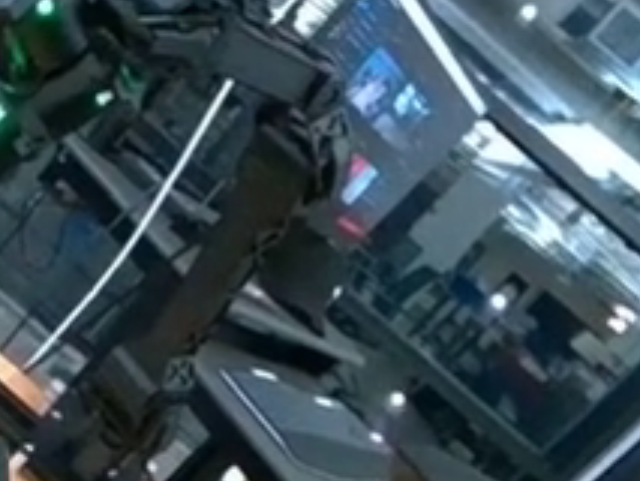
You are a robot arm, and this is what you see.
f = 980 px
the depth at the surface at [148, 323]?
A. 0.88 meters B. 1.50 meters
A
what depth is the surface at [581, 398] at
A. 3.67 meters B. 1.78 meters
A
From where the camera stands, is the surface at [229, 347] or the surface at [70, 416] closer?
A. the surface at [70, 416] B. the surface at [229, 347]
A
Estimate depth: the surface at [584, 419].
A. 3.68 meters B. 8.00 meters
A
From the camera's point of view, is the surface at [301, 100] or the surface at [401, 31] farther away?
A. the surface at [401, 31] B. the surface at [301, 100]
A
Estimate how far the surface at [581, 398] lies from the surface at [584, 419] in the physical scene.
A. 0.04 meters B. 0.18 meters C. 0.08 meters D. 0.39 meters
C
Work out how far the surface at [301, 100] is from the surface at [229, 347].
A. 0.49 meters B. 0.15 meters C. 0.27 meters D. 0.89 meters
D
